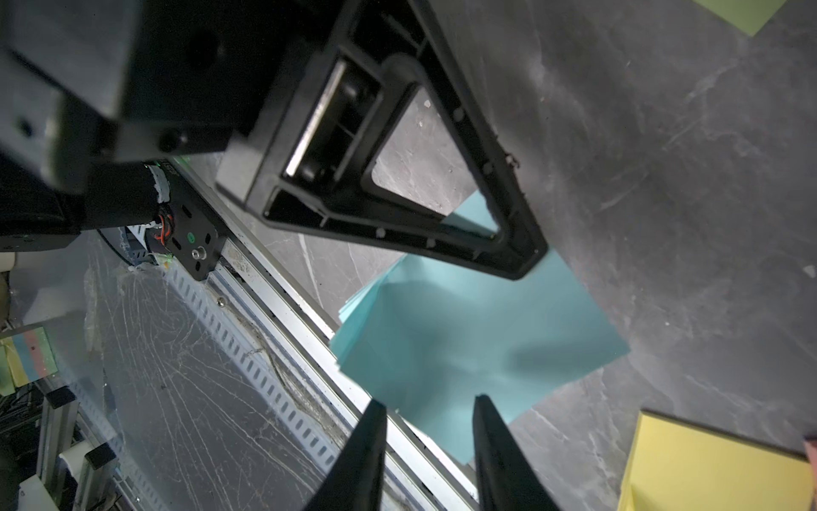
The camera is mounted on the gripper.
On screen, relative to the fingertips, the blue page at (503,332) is higher.
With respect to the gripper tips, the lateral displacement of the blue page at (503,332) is 1.1 in right.
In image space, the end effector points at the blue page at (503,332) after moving up.
